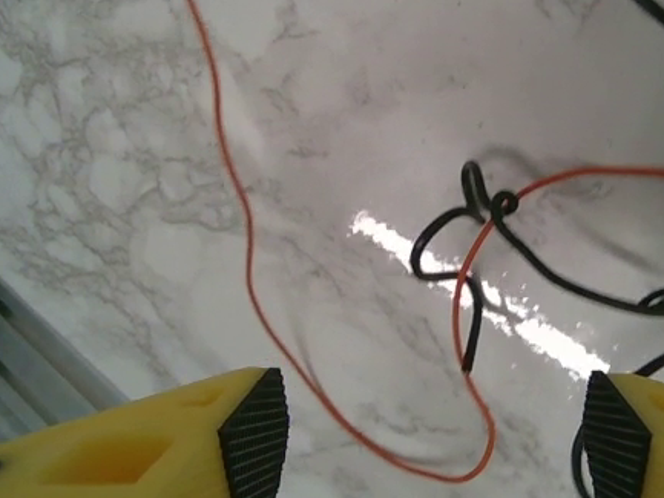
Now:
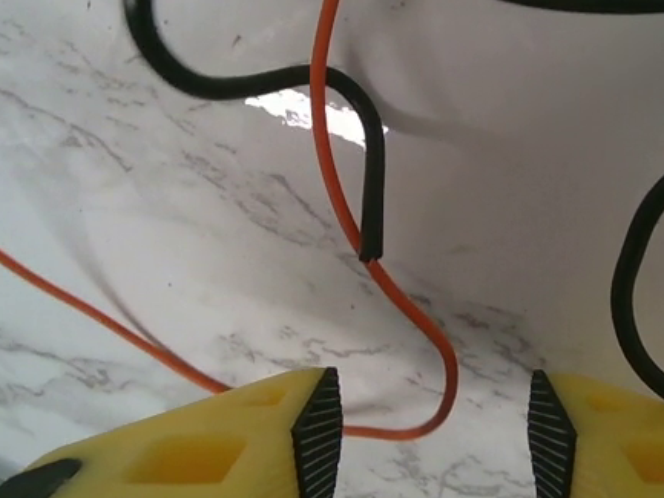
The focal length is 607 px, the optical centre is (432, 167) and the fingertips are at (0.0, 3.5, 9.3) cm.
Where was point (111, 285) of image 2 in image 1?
[309, 359]
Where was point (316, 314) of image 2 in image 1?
[423, 402]
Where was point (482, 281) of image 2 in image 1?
[520, 402]
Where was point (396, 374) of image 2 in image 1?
[460, 446]
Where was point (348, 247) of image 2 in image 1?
[455, 365]
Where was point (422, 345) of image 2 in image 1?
[479, 431]
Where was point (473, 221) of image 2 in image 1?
[521, 367]
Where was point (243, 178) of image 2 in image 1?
[404, 315]
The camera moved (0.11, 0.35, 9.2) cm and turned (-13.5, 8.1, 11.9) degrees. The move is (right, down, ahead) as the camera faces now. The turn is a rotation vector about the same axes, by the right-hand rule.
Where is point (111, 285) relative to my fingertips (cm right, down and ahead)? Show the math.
Same point in image 1: (309, 359)
Lens distortion: small
With the camera's turn undone = (309, 359) rotated by (13.5, -8.1, -11.9) degrees = (253, 244)
Disparity in x = 253 - 111 = 142 px
Pixels from centre = 253 - 432 = -179 px
Depth = (focal length × move right - pixels from centre × move ahead) / disparity = (607 × 0.11 - (-179) × 9.2) / 142 = (66.77 - (-1646.8)) / 142 = 1713.57 / 142 = 12.1 cm
Right of the camera = (x - centre x) × depth / focal length = (111 - 432) × 12.1 / 607 = -6.4 cm
Down from the camera = (y - centre y) × depth / focal length = (285 - 167) × 12.1 / 607 = 2.4 cm
From the fingertips = (right, down, depth) - fingertips = (-6.4, 2.4, 12.1) - (0.0, 3.5, 9.3) = (-6.4, -1.1, 2.8) cm
Between the fingers? no
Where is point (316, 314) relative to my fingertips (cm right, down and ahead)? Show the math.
Same point in image 1: (423, 402)
Lens distortion: small
With the camera's turn undone = (423, 402) rotated by (13.5, -8.1, -11.9) degrees = (372, 256)
Disparity in y = 256 - 314 = -58 px
Pixels from centre = 256 - 167 = 89 px
Depth = (focal length × move down - pixels from centre × move ahead) / disparity = (607 × 0.35 - 89 × 9.2) / (-58) = (212.45 - 818.8) / (-58) = -606.35 / (-58) = 10.5 cm
Right of the camera = (x - centre x) × depth / focal length = (316 - 432) × 10.5 / 607 = -2.0 cm
Down from the camera = (y - centre y) × depth / focal length = (314 - 167) × 10.5 / 607 = 2.5 cm
From the fingertips = (right, down, depth) - fingertips = (-2.0, 2.5, 10.5) - (0.0, 3.5, 9.3) = (-2.0, -1.0, 1.2) cm
Between the fingers? maybe
